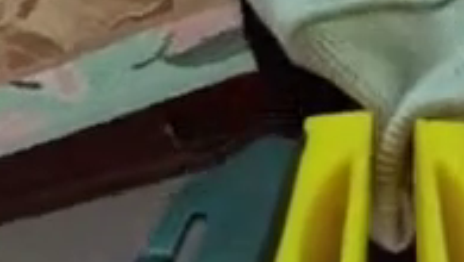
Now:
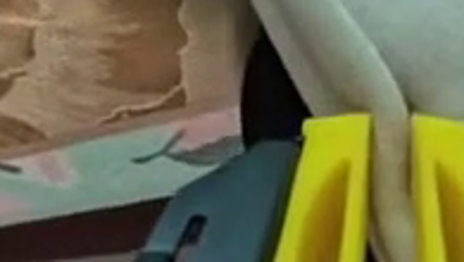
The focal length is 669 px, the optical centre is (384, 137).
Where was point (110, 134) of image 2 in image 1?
[114, 41]
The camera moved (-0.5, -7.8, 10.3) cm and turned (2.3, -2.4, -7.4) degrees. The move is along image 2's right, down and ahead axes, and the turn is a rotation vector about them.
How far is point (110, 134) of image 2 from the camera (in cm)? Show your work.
In image 1: (114, 41)
Lens distortion: too large to triangulate
Depth ≈ 40.4 cm
